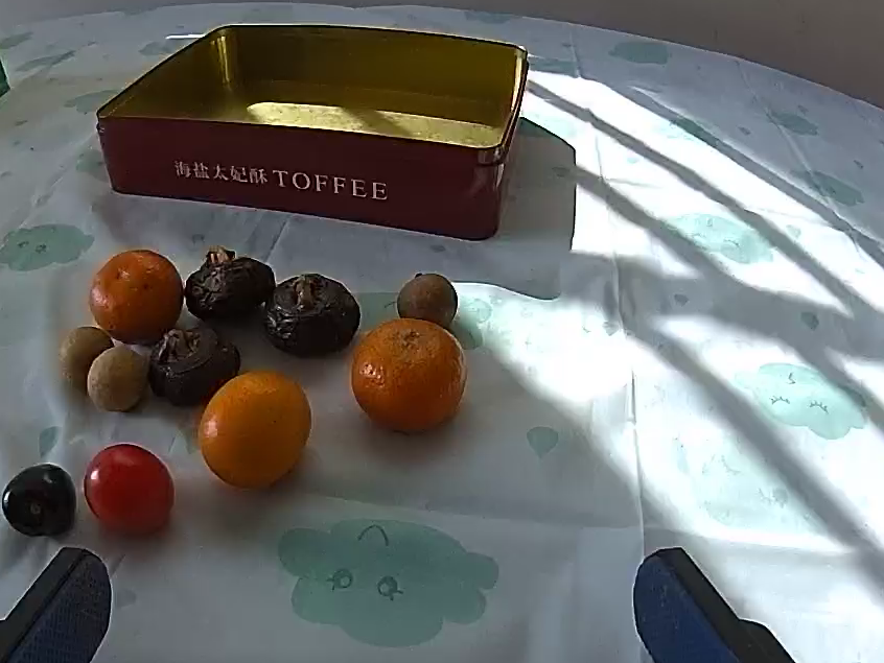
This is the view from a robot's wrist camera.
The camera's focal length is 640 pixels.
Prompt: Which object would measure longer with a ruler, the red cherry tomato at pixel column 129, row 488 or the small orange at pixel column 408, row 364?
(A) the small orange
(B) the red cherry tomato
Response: A

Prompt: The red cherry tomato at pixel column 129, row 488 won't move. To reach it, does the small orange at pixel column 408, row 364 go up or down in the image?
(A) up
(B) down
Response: B

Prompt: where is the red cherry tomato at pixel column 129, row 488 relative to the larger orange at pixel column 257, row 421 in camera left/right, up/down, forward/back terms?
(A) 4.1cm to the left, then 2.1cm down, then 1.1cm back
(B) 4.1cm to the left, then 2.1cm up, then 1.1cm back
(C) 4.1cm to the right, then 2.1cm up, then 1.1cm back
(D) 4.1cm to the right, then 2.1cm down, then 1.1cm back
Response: A

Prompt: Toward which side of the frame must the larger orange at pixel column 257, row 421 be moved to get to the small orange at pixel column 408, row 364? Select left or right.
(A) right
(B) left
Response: A

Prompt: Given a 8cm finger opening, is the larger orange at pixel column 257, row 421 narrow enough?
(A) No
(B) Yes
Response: B

